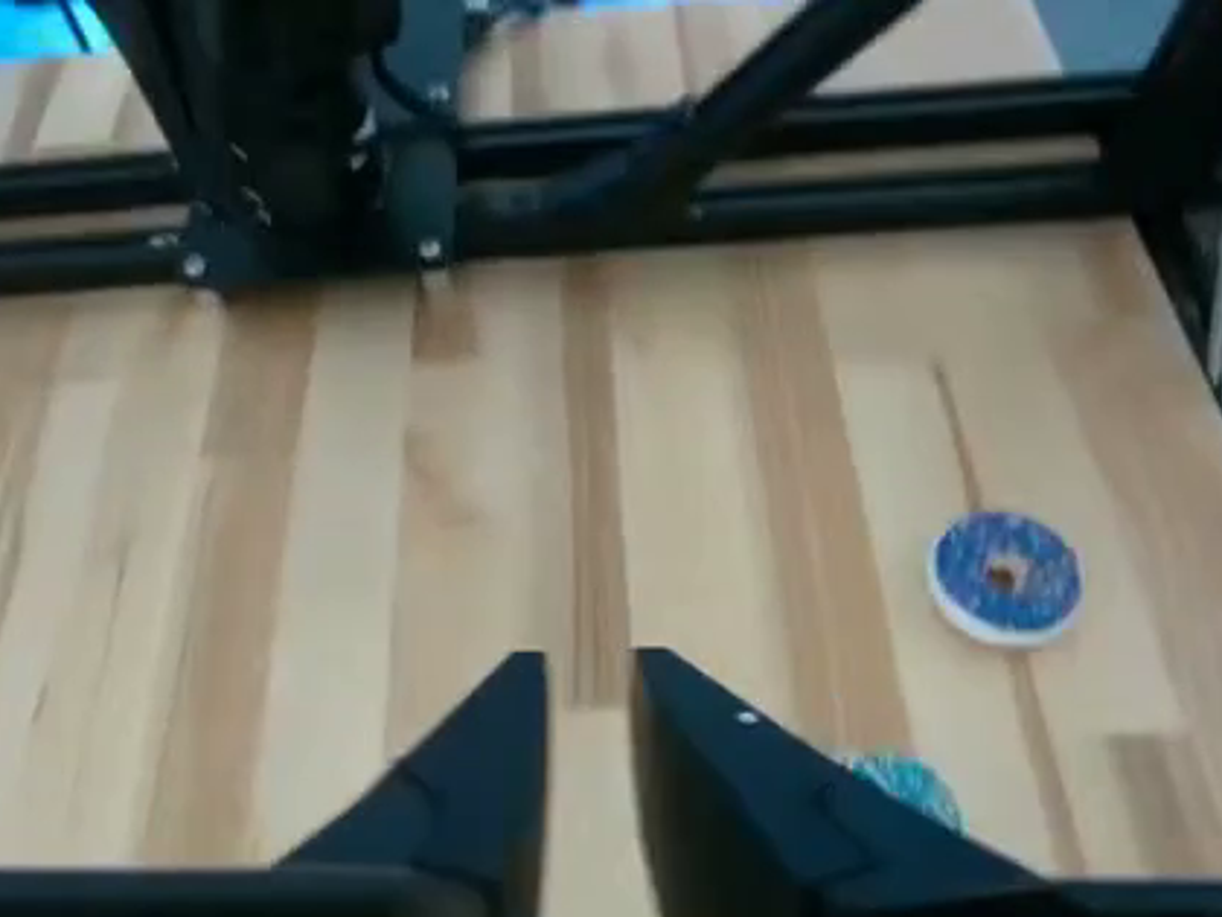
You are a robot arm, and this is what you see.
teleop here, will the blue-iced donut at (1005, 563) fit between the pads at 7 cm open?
yes

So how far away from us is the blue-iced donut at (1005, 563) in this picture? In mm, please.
318 mm

